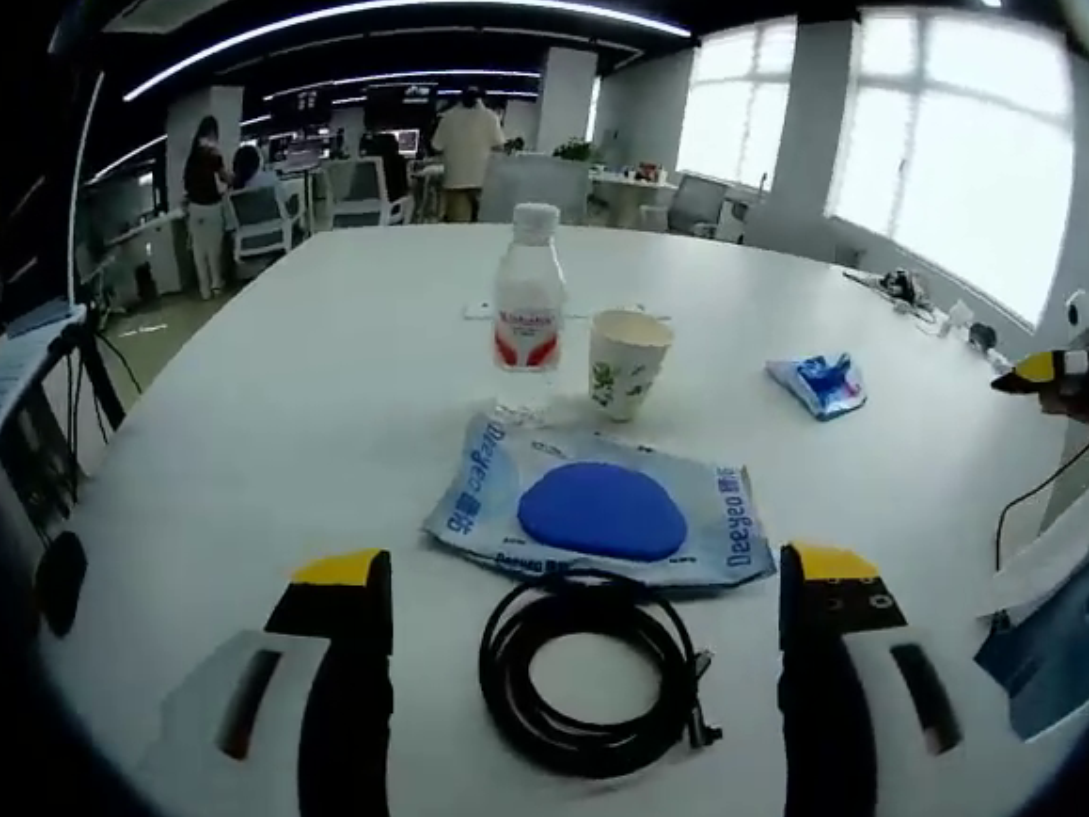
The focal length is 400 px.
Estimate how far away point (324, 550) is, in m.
0.20
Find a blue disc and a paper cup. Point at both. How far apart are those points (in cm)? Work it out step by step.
Blue disc: at (593, 509), depth ≈ 25.1 cm
Paper cup: at (625, 371), depth ≈ 31.8 cm
Difference across the image ≈ 9.5 cm
Depth difference = 31.8 - 25.1 = 6.7 cm
Total distance = √(difference across the image² + depth difference²) = √(9.5² + 6.7²) = 11.6 cm
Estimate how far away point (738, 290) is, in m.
0.75
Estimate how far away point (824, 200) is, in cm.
228.9
